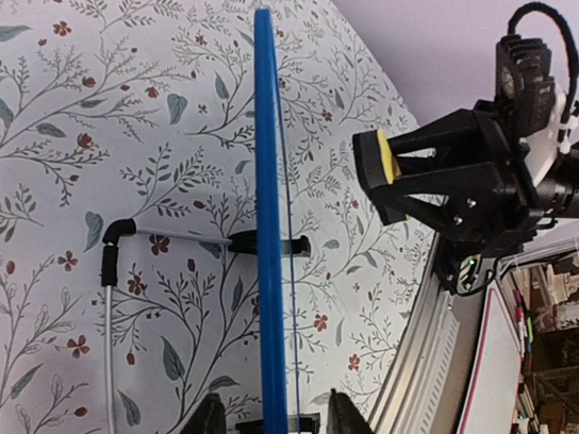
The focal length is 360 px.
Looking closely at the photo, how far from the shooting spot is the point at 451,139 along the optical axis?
223 millimetres

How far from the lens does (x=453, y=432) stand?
447mm

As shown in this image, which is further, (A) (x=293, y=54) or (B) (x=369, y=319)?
(A) (x=293, y=54)

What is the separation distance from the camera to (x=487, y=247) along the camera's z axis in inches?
8.69

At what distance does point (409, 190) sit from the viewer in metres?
0.212

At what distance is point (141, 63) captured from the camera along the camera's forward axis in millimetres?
278

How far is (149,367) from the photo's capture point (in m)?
0.215

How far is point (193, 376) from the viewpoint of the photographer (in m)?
0.234

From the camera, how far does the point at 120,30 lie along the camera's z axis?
27.2 centimetres

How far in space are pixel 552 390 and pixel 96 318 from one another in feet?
13.284

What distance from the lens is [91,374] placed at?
18.7 cm

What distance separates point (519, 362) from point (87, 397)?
2.997 ft

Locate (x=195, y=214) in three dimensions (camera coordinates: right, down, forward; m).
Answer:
(-0.073, -0.002, 0.276)

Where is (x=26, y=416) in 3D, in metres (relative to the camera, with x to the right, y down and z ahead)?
(-0.154, 0.117, 0.151)

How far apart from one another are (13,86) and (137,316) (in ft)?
0.623

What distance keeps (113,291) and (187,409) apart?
0.097m

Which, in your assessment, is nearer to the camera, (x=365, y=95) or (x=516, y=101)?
(x=516, y=101)

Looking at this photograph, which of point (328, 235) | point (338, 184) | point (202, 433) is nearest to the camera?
point (202, 433)

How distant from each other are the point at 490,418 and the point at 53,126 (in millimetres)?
765

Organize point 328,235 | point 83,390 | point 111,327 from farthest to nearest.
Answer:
point 328,235
point 111,327
point 83,390

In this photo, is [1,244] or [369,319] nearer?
[1,244]

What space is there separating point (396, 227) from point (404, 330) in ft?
0.449

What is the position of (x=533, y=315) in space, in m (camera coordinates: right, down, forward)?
(0.694, 0.273, 0.844)
